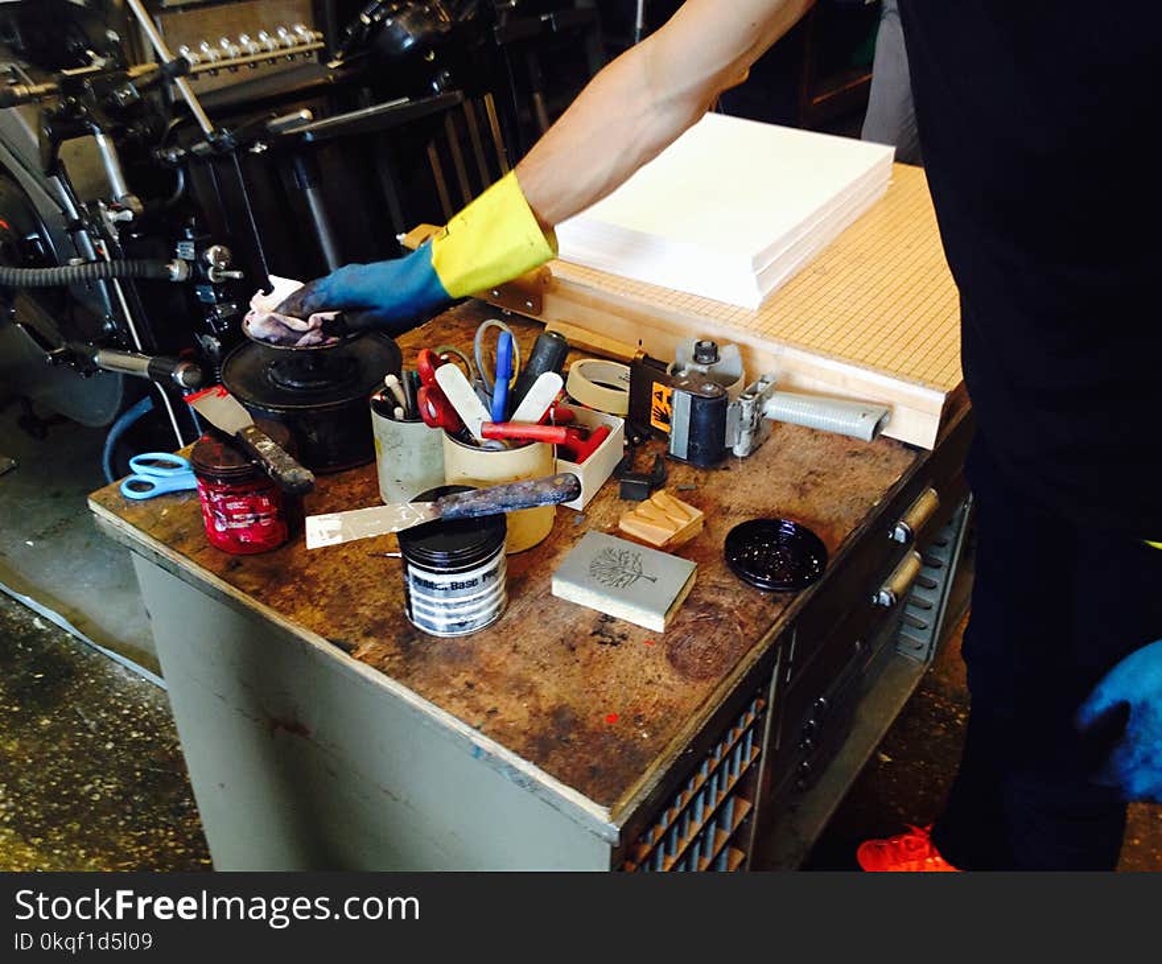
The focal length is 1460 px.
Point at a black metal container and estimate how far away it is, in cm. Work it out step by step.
Position in the image: (316, 395)
Edge pixels: (222, 373), (366, 407)
Size in pixels = sqrt((366 - 222)**2 + (407 - 373)**2) = 148 px
Actual size ~ 14.2 cm
Depth = focal length * actual size / size in pixels = 1460 * 14.2 / 148 = 140.1 cm
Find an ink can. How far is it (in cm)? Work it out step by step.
Position in the image: (454, 571)
Edge pixels: (453, 635), (454, 486)
Size in pixels = sqrt((454 - 453)**2 + (635 - 486)**2) = 149 px
Actual size ~ 12.4 cm
Depth = focal length * actual size / size in pixels = 1460 * 12.4 / 149 = 121.5 cm
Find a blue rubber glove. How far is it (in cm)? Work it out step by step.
Position in the image: (436, 267)
Edge pixels: (280, 312), (539, 225)
Size in pixels = sqrt((539 - 280)**2 + (312 - 225)**2) = 273 px
Actual size ~ 28.0 cm
Depth = focal length * actual size / size in pixels = 1460 * 28.0 / 273 = 149.7 cm
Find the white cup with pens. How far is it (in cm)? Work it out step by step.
Position in the image: (404, 443)
Edge pixels: (392, 374), (412, 498)
Size in pixels = sqrt((412 - 392)**2 + (498 - 374)**2) = 126 px
Actual size ~ 11.6 cm
Depth = focal length * actual size / size in pixels = 1460 * 11.6 / 126 = 134.4 cm
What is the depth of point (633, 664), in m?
1.212
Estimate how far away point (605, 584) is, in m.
1.261
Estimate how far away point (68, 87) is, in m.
1.965
